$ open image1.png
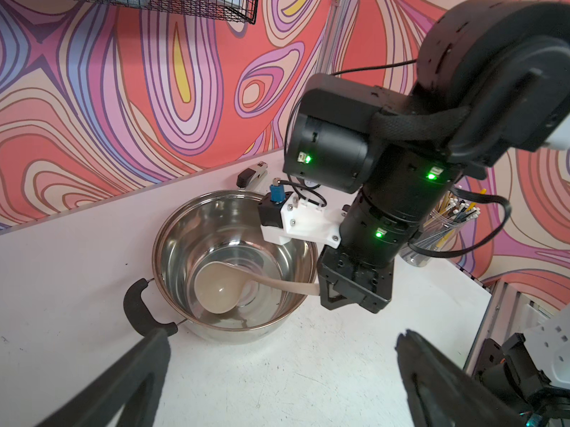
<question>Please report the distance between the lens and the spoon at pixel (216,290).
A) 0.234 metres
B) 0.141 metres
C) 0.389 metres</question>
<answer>C) 0.389 metres</answer>
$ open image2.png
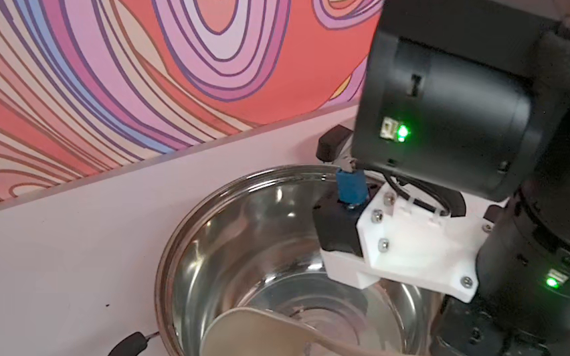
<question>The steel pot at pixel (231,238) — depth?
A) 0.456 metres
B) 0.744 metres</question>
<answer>A) 0.456 metres</answer>
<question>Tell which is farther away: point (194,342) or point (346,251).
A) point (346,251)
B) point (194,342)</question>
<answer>B) point (194,342)</answer>
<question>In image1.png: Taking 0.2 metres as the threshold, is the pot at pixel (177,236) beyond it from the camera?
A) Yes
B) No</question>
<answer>A) Yes</answer>
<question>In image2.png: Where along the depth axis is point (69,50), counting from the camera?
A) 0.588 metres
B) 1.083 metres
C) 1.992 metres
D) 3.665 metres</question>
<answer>A) 0.588 metres</answer>
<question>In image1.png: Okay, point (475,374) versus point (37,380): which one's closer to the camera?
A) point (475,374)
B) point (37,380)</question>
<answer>B) point (37,380)</answer>
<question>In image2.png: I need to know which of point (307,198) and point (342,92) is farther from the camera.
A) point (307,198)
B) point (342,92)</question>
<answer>B) point (342,92)</answer>
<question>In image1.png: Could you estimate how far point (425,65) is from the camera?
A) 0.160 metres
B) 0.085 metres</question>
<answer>A) 0.160 metres</answer>
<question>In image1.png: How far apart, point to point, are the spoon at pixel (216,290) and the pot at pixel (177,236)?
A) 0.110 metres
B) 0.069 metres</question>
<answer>A) 0.110 metres</answer>
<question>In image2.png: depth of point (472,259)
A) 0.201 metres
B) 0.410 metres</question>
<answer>A) 0.201 metres</answer>
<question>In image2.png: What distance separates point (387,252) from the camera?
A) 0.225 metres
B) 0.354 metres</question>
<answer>A) 0.225 metres</answer>
